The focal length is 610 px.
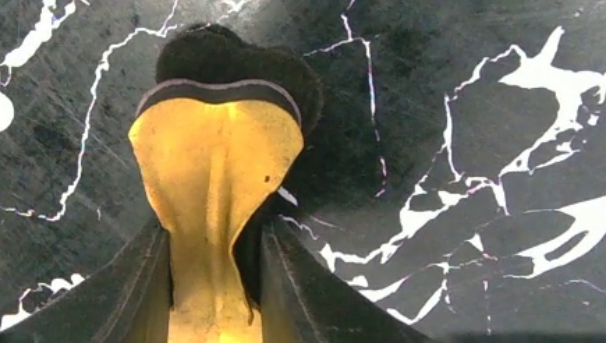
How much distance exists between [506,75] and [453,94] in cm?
1.1

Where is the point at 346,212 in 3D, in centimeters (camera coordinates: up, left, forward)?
(-1.0, -1.0, 15.3)

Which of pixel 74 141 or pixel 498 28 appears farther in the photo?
pixel 74 141

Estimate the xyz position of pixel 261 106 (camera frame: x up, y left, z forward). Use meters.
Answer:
(0.013, 0.009, 0.119)

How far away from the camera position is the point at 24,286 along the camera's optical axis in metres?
0.18

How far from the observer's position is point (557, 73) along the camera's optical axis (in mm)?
129

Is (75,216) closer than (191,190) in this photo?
No

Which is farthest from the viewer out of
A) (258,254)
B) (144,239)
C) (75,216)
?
(75,216)

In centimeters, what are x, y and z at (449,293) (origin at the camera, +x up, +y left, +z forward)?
(-3.1, -3.6, 16.0)

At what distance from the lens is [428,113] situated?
13.7cm

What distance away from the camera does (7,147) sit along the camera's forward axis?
15.8 centimetres

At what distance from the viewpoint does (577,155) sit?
13.7cm

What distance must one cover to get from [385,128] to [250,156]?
34mm

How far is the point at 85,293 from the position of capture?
9.1 centimetres

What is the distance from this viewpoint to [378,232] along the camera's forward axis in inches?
6.07

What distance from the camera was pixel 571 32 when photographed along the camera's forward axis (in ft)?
0.41

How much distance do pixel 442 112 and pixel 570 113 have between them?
25 mm

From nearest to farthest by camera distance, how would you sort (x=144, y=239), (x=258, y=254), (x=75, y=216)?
(x=144, y=239) < (x=258, y=254) < (x=75, y=216)

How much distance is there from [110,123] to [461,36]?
0.09 m

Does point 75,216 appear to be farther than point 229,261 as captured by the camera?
Yes

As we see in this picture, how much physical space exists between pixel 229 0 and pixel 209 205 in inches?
1.77

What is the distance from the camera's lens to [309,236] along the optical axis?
6.21 inches

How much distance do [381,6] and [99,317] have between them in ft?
0.27
